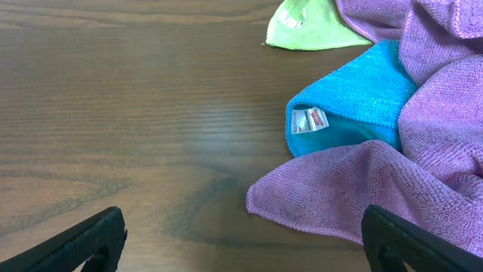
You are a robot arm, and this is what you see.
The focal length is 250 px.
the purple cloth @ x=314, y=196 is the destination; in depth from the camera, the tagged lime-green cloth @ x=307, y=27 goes closer
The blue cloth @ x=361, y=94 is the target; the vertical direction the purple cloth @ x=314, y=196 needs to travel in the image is up.
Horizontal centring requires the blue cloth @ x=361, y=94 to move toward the left.
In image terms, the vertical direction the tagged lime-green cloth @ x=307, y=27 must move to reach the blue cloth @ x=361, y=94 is down.
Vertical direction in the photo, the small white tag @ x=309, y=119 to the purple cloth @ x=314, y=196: down.
